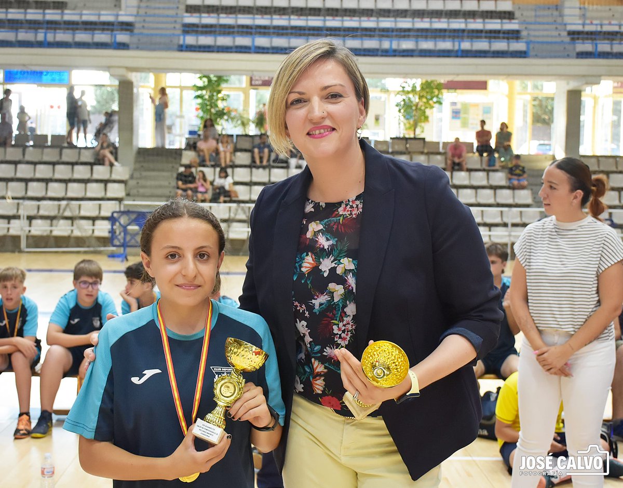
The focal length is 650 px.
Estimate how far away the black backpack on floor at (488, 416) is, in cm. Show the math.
Edges: (498, 387), (494, 440)
Physical span ≈ 34.1 cm
Span in pixels = √((498 − 494)² + (440 − 387)²) = 53 px
Distance = focal length × physical span / span in pixels = 650 × 34.1 / 53 = 418.2 cm
